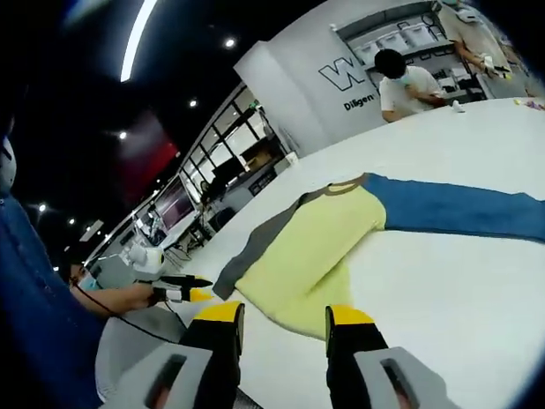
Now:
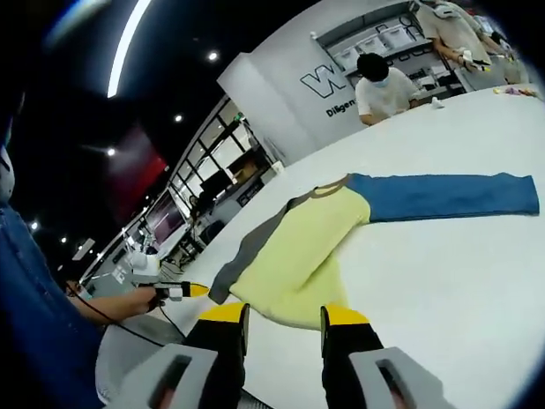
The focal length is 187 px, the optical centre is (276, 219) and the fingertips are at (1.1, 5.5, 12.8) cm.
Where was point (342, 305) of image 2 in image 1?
[348, 306]
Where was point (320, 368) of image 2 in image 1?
[325, 368]
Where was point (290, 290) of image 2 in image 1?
[298, 293]
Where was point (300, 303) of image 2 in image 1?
[307, 308]
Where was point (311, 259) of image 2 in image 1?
[323, 260]
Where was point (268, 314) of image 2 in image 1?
[273, 317]
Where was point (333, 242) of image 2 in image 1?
[346, 247]
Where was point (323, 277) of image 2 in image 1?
[332, 283]
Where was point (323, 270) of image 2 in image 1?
[333, 275]
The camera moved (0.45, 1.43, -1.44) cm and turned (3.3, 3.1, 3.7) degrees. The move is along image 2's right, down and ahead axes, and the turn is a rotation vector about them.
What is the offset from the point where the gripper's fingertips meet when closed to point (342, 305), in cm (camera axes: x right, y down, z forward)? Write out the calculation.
Same point in image 1: (348, 306)
Lens distortion: too large to triangulate
Depth by eye ≈ 19.1 cm
Right of the camera ≈ 7.7 cm
Down from the camera ≈ 10.1 cm
From the fingertips = (right, down, depth) - fingertips = (7.7, 10.1, 19.1) - (1.1, 5.5, 12.8) = (6.6, 4.6, 6.3) cm
If I closed now, would that point be between the fingertips? no
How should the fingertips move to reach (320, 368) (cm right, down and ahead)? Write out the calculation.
Same point in image 1: (325, 368)
Lens distortion: too large to triangulate
Depth by eye ≈ 14.0 cm
Right of the camera ≈ 4.5 cm
Down from the camera ≈ 15.0 cm
From the fingertips = (right, down, depth) - fingertips = (4.5, 15.0, 14.0) - (1.1, 5.5, 12.8) = (3.4, 9.5, 1.2) cm
If I closed now, would that point be between the fingertips? no
